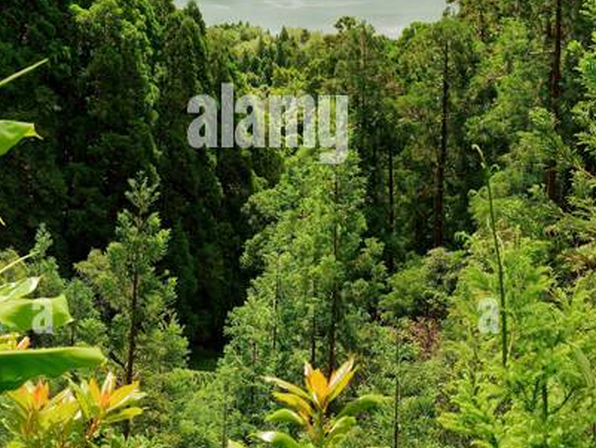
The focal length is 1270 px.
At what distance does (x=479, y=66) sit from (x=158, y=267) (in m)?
8.76

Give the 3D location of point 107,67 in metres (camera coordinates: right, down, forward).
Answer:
(-4.70, -3.85, 31.12)

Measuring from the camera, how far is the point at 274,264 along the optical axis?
19.4 meters

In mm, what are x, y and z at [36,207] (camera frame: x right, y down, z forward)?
(-6006, -377, 28971)

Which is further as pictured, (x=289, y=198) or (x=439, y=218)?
(x=439, y=218)

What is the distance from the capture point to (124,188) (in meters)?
30.3

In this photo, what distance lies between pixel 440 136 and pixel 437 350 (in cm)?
1260

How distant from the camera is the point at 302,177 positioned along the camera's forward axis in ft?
67.5

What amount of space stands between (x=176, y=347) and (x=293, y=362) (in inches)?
69.0

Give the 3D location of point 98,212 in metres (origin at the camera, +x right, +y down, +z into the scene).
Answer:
(-4.74, -0.29, 30.07)

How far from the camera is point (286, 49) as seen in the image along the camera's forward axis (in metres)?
46.0

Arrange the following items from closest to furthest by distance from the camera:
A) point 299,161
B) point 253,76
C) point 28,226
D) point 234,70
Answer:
1. point 299,161
2. point 28,226
3. point 234,70
4. point 253,76

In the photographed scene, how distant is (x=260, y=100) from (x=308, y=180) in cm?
1052

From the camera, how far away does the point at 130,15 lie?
1294 inches

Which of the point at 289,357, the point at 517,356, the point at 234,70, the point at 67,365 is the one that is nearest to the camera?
the point at 67,365

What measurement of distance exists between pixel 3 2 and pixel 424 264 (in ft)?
50.6

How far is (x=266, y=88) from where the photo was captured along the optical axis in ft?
104

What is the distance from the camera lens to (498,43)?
2560 cm

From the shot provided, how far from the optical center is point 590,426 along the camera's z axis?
1897 mm

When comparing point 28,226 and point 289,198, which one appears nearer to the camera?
point 289,198

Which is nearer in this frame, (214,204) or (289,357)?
(289,357)

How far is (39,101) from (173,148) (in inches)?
137

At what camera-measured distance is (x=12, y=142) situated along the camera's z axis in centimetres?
128
